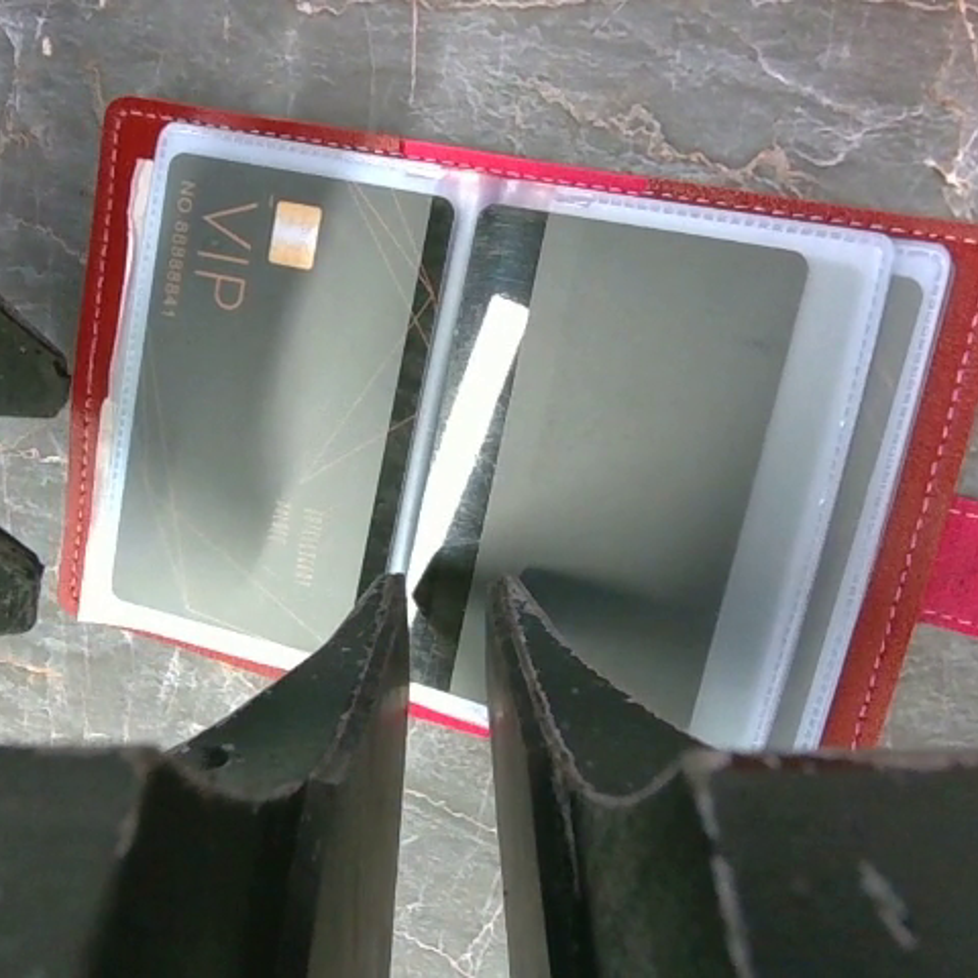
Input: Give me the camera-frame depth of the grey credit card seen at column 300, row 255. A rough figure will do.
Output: 0.16 meters
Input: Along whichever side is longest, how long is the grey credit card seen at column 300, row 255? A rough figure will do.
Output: 0.08 meters
